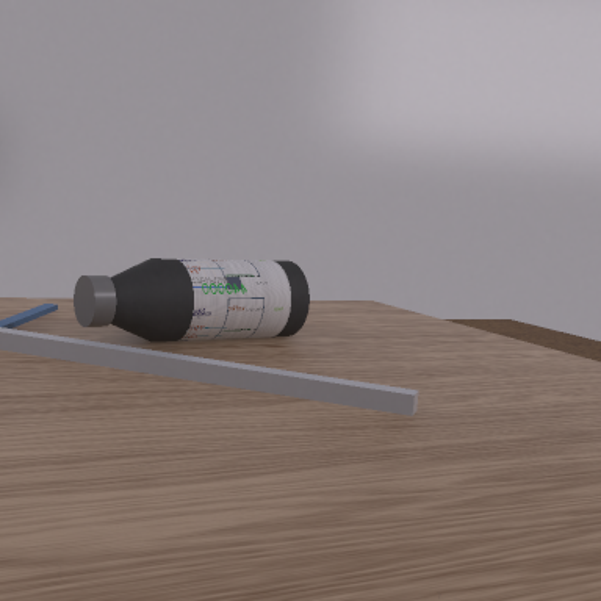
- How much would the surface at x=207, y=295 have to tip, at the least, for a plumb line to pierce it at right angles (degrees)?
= 74
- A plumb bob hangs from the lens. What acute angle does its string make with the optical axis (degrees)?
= 83
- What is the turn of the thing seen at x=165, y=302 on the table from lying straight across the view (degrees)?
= 37
